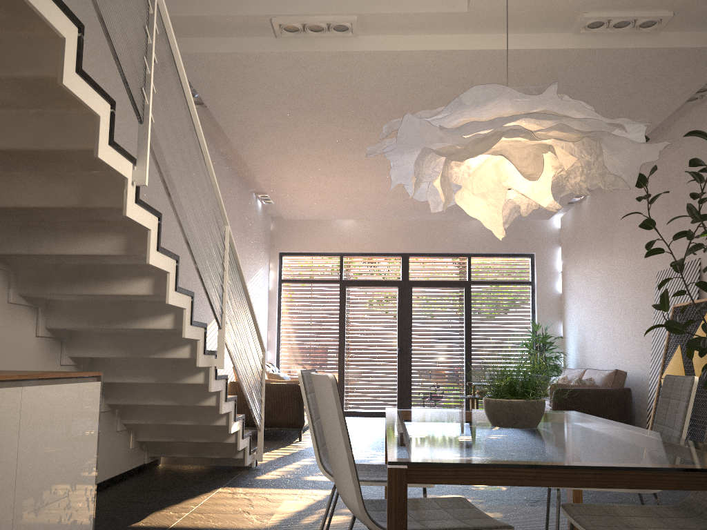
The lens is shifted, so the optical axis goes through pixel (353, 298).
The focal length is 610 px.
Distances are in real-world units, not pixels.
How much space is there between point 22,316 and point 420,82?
3723 mm

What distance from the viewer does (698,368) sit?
5.60m

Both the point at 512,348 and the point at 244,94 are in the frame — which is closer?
the point at 244,94

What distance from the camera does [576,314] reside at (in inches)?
386

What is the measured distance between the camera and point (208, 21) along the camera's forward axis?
4.71 meters

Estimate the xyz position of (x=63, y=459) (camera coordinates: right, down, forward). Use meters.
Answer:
(-1.31, 0.73, 2.75)

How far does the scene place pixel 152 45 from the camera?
284 cm

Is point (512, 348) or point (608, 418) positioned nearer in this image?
point (608, 418)

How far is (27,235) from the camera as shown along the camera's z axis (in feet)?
10.2

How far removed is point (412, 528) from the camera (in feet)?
5.93

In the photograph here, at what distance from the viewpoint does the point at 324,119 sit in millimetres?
6262

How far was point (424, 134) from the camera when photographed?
7.29 ft

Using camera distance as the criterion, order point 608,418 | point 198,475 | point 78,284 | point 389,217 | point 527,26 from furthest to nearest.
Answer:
point 389,217 > point 608,418 > point 198,475 > point 527,26 > point 78,284

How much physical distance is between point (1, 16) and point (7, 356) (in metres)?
1.88

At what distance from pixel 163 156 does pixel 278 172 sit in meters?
5.07

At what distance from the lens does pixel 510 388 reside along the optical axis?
7.71ft

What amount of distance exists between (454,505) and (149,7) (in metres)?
2.55

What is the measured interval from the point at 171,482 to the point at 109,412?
2.41ft

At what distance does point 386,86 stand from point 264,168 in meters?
2.78

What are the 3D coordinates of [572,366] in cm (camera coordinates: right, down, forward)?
(359, 110, 1000)

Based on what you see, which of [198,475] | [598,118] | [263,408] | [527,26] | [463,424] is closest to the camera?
[598,118]

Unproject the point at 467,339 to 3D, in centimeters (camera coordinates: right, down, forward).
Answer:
(199, 72, 1074)

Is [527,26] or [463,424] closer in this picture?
[463,424]
